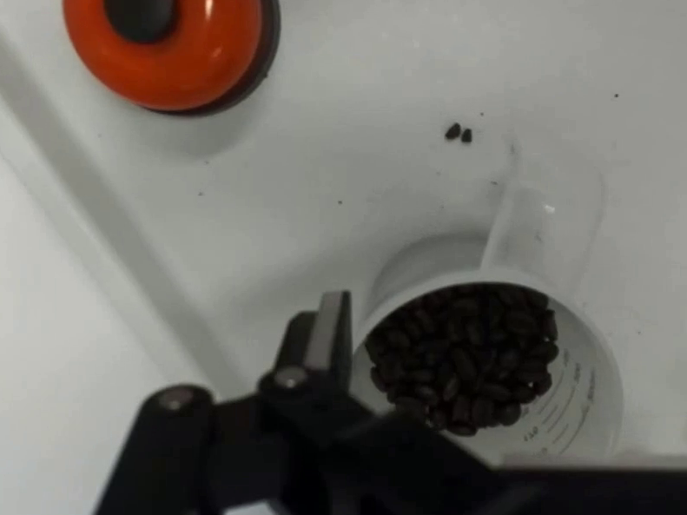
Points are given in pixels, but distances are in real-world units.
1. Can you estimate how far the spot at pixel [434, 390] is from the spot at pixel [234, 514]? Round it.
Straight line: 12cm.
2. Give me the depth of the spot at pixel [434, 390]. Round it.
24cm from the camera.
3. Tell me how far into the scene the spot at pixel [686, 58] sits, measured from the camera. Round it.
Depth: 23cm.
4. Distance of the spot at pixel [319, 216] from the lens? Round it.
The depth is 26cm.
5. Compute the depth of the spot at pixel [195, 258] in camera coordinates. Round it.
The depth is 27cm.
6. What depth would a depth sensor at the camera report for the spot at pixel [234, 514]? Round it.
It's about 30cm away.
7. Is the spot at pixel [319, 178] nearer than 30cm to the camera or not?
Yes
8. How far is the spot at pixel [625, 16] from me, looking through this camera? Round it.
I'd say 23cm.
